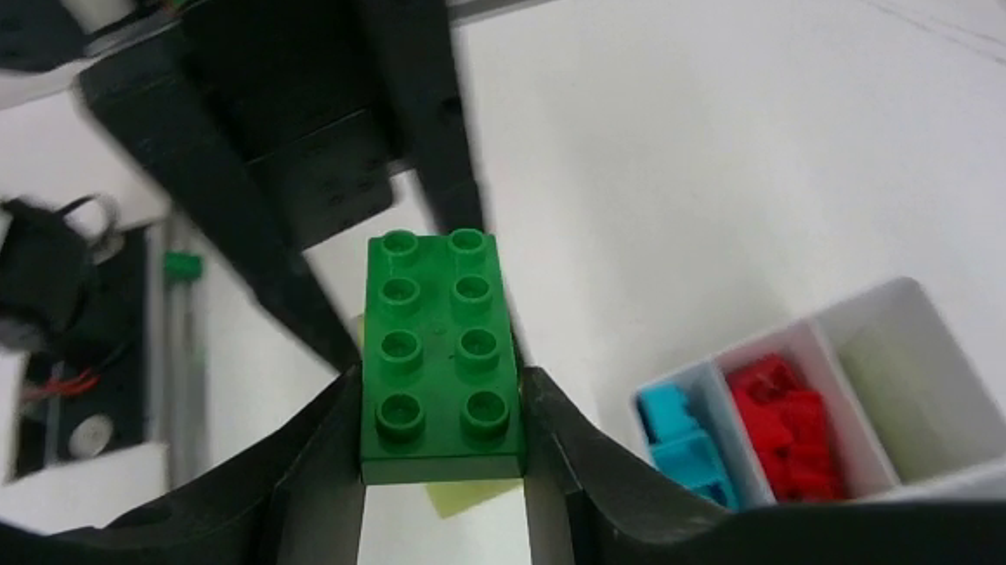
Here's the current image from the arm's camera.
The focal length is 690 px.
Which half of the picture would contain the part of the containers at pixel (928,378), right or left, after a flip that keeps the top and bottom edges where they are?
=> left
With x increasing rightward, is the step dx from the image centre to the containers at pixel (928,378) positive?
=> yes
